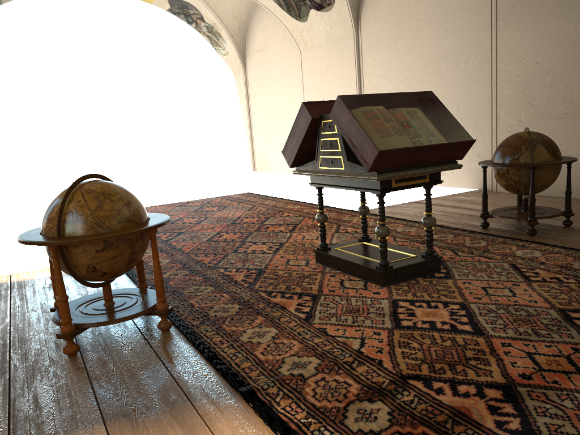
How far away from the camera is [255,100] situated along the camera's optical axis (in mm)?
20751

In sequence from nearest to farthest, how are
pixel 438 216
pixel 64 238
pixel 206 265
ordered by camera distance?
pixel 64 238, pixel 206 265, pixel 438 216

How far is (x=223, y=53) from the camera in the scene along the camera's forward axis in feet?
70.8

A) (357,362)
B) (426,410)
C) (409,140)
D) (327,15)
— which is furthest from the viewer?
(327,15)

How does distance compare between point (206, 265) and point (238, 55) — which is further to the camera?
point (238, 55)

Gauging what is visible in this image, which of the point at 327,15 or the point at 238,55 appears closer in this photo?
the point at 327,15

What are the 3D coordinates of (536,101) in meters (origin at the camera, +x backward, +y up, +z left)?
(-9.72, 2.45, -4.77)

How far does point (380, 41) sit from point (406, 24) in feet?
3.49

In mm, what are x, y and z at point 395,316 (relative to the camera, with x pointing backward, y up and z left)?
(-4351, -769, -915)

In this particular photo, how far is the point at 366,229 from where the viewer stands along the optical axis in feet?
21.1

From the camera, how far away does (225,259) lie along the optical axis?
6.79 meters

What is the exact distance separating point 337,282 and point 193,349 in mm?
1899

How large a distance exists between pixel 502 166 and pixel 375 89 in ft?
25.6

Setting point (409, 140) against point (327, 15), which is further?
point (327, 15)

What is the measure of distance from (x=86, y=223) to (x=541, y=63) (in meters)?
8.96

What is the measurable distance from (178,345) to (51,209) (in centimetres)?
155

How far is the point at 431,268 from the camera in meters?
5.42

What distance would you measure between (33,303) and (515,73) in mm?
9442

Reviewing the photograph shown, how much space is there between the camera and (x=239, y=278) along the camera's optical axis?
19.2 feet

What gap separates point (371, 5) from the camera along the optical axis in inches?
534

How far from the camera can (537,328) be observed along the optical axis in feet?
12.8

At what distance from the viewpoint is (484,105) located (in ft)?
35.7

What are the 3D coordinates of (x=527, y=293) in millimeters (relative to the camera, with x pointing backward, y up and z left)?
(-4630, -610, -2185)
